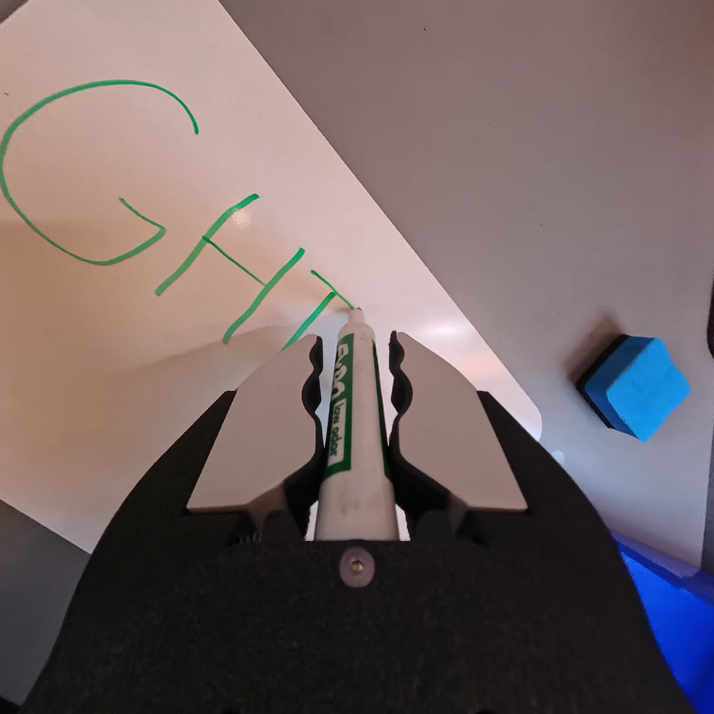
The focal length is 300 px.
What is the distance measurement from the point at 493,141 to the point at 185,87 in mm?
153

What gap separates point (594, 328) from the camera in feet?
0.636

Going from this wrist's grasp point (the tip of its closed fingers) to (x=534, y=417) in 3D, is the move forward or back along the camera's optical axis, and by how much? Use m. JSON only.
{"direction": "forward", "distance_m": 0.049}

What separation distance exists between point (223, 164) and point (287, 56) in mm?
58

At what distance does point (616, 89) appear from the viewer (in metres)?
0.172

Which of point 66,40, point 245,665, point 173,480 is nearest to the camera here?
point 245,665

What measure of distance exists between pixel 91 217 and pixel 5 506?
14.3 centimetres

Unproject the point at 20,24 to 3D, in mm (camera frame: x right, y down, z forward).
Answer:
(-133, -131, 118)

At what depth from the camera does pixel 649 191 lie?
186 mm

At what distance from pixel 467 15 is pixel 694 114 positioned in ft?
0.514

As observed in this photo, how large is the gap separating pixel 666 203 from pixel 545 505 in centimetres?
23.9

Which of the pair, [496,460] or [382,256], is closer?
[496,460]

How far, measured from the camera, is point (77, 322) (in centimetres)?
13.8

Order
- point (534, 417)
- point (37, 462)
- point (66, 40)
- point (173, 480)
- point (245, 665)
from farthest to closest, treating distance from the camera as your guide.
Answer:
1. point (534, 417)
2. point (37, 462)
3. point (66, 40)
4. point (173, 480)
5. point (245, 665)

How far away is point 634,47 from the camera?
0.170 meters

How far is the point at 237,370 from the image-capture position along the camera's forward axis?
155 mm

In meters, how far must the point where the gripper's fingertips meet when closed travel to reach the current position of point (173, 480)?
0.094

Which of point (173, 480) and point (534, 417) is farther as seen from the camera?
point (534, 417)

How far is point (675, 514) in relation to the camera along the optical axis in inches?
9.21

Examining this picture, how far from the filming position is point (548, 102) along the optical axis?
0.543 feet

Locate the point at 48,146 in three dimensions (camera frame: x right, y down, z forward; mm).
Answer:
(-130, -89, 126)

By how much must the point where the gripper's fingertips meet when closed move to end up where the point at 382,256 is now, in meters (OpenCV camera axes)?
(0.014, -0.046, 0.016)

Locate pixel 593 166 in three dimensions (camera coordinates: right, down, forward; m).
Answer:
(0.139, -0.112, 0.176)

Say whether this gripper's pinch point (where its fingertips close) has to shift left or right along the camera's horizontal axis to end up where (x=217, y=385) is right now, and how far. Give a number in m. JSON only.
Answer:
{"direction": "left", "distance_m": 0.071}

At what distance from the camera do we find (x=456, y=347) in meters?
0.177

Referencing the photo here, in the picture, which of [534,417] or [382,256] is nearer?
[382,256]

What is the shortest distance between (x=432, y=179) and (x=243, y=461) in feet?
0.537
